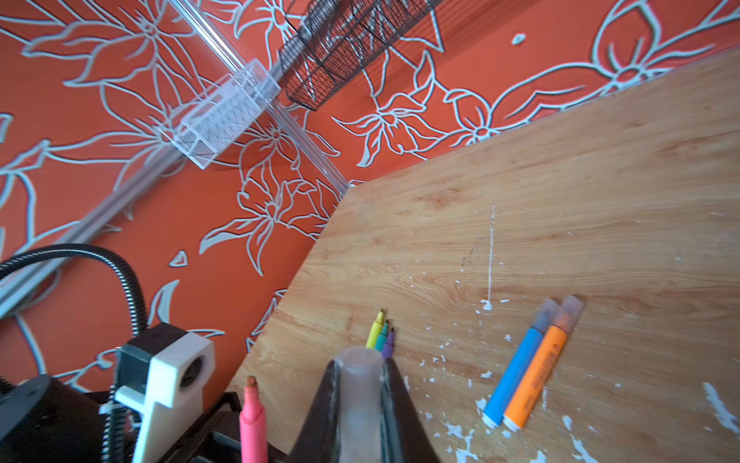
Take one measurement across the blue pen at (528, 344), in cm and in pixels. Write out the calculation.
Physical size ~ 13.5 cm
Endpoints: (487, 425), (552, 299)
Apparent size = sqrt((552 - 487)**2 + (425 - 299)**2) = 142 px
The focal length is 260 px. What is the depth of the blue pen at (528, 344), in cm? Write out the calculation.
Depth = focal length * physical size / apparent size = 260 * 13.5 / 142 = 24.7 cm
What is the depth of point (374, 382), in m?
0.078
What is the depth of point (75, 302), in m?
0.508
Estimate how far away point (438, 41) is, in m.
0.503
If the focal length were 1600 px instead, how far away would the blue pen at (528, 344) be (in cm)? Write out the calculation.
Depth = focal length * physical size / apparent size = 1600 * 13.5 / 142 = 152.1 cm
